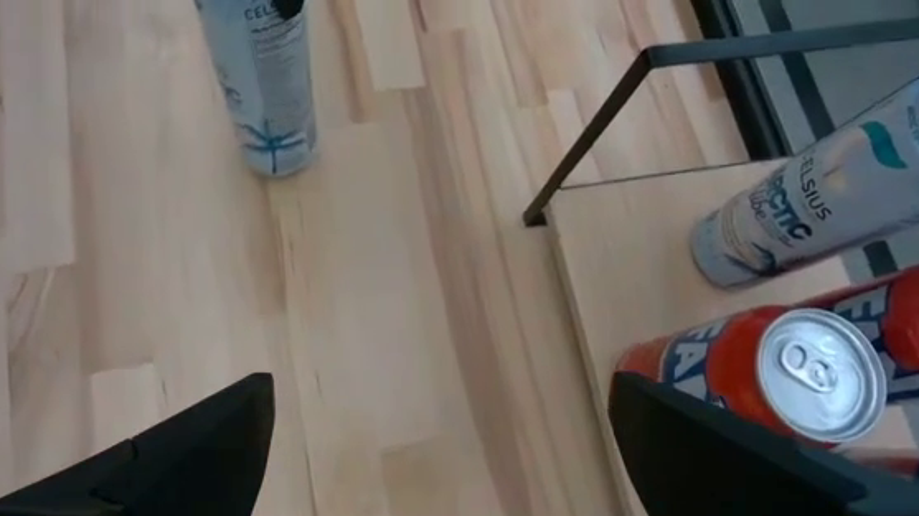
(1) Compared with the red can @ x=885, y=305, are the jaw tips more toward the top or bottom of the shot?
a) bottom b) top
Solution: a) bottom
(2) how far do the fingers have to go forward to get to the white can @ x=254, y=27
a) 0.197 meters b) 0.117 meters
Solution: a) 0.197 meters
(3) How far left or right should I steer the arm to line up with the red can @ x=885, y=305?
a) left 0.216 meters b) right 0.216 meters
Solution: b) right 0.216 meters
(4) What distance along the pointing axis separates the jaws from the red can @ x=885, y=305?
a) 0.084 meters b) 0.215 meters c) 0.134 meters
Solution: c) 0.134 meters
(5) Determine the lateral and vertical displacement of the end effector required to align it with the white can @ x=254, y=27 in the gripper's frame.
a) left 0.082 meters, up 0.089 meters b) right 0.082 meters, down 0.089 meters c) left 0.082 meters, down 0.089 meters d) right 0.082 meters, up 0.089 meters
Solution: a) left 0.082 meters, up 0.089 meters
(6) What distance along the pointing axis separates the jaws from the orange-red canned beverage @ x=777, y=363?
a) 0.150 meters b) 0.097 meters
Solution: b) 0.097 meters
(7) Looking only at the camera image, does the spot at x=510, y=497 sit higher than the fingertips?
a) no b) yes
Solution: a) no
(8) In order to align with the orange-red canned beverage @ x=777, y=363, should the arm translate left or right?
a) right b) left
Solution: a) right
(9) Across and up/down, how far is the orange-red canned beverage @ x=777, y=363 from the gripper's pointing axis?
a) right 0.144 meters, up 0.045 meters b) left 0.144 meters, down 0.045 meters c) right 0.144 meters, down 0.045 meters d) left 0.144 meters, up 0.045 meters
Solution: c) right 0.144 meters, down 0.045 meters
